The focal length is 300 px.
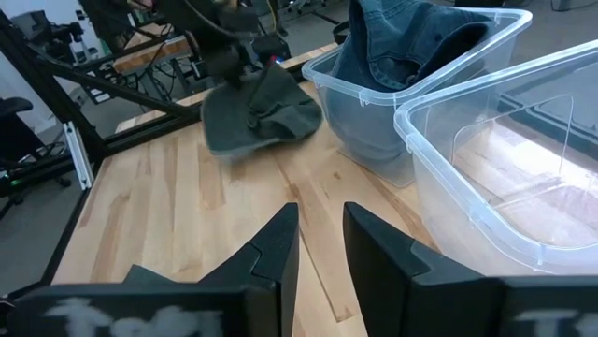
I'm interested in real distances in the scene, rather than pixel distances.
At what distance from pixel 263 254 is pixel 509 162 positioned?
433 millimetres

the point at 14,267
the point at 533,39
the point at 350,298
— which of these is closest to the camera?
the point at 350,298

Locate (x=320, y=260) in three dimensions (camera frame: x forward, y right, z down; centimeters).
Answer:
(35.6, 2.7, 10.9)

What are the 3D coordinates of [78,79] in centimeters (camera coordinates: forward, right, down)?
(62.2, -45.5, -18.4)

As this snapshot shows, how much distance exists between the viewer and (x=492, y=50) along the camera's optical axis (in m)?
0.345

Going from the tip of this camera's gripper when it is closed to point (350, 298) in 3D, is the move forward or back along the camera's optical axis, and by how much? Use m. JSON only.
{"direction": "forward", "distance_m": 0.203}

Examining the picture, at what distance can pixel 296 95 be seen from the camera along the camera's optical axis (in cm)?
54.9

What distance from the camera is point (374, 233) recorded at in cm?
7.9

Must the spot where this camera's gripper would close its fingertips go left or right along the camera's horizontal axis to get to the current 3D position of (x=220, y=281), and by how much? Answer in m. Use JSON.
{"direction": "left", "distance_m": 0.025}

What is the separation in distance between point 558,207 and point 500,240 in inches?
9.46

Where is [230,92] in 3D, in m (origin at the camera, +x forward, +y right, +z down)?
(0.505, -0.111, -0.126)

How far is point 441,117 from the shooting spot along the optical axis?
0.303 meters

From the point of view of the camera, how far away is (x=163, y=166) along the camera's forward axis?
2.018ft

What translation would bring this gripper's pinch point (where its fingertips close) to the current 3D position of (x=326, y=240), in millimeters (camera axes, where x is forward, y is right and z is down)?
(267, 26, 71)

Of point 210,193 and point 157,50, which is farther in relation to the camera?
point 157,50

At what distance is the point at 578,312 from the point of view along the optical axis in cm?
3.4

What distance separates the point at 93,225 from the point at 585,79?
70.9 centimetres

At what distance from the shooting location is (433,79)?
313 millimetres

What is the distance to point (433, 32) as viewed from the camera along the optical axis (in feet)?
1.349

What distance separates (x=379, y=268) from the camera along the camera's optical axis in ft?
0.238

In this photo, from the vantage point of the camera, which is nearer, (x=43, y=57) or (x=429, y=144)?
(x=429, y=144)

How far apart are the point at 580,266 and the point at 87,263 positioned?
556 mm

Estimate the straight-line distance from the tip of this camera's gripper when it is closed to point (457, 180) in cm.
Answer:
13.1

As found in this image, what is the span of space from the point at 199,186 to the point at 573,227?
50.6 centimetres

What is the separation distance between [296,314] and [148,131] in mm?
598

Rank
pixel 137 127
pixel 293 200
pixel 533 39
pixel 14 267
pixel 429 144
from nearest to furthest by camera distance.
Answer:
1. pixel 429 144
2. pixel 293 200
3. pixel 137 127
4. pixel 14 267
5. pixel 533 39

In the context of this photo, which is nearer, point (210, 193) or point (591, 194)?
point (591, 194)
